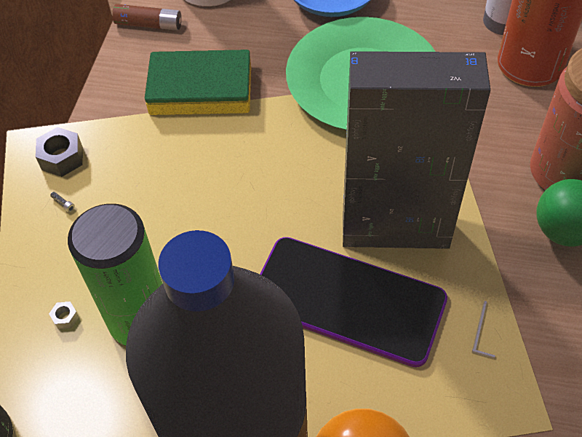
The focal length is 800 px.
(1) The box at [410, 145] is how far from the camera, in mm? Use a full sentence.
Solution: Along the camera's viewing axis, the box at [410, 145] is 577 mm out.
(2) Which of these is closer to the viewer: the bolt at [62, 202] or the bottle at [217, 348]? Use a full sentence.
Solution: Of the bolt at [62, 202] and the bottle at [217, 348], nearest the camera position is the bottle.
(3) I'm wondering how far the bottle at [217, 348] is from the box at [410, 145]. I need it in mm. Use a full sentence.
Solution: The box at [410, 145] and the bottle at [217, 348] are 279 mm apart.
